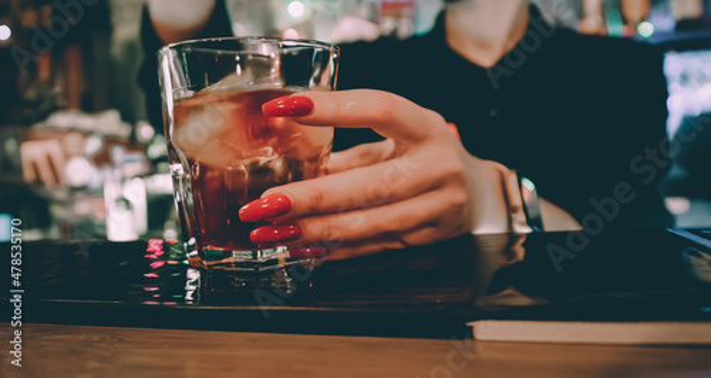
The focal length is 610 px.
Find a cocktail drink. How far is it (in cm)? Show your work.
Location: (236, 135)
Edges: (211, 266), (256, 39)
Size in the image = √((256 - 211)² + (266 - 39)²) = 231 px
Actual size ≈ 11.2 cm
Distance = focal length · actual size / size in the image = 610 · 11.2 / 231 = 29.6 cm
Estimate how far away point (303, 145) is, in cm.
30.4
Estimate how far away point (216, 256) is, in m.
0.29
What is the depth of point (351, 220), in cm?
31.4
